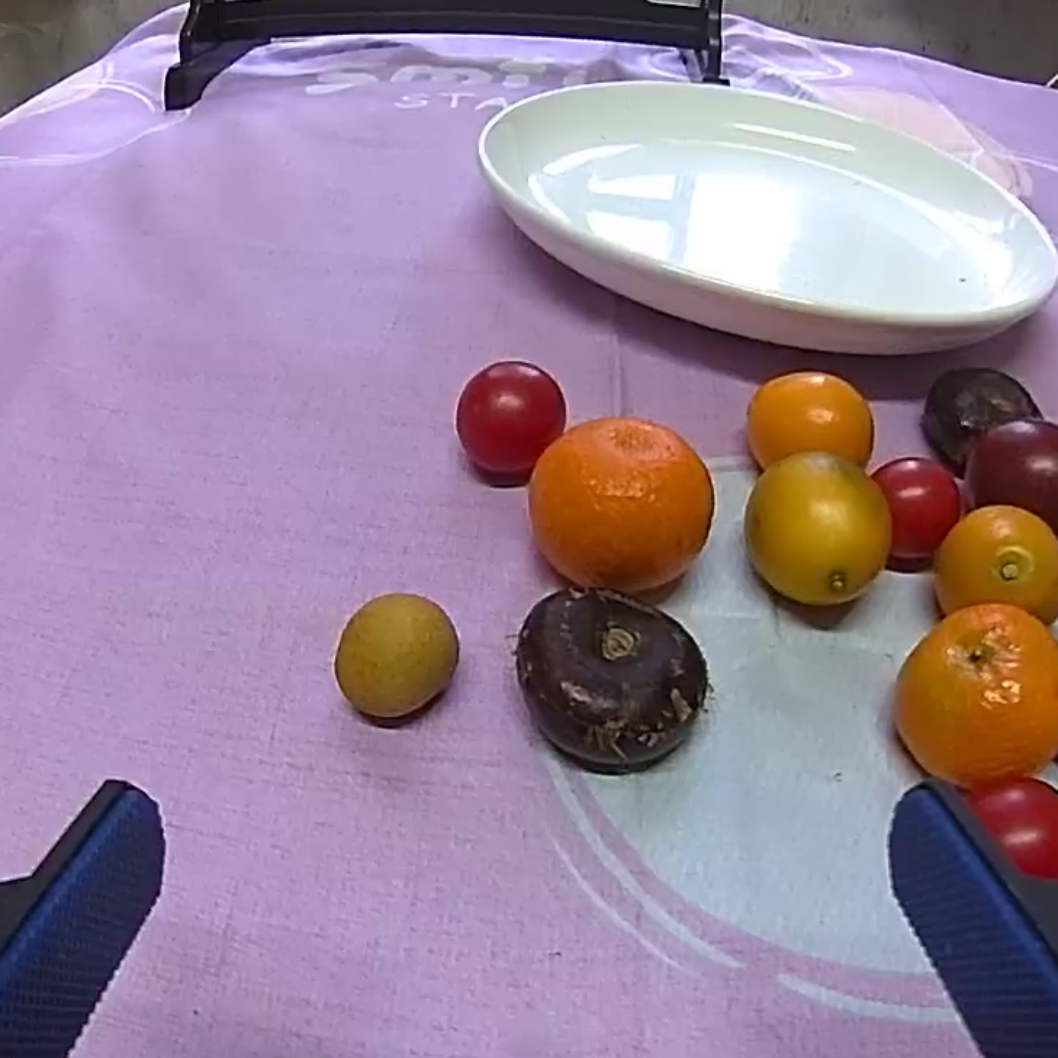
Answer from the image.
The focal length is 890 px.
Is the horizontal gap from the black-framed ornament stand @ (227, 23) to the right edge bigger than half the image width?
yes

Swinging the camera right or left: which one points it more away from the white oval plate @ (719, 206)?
left

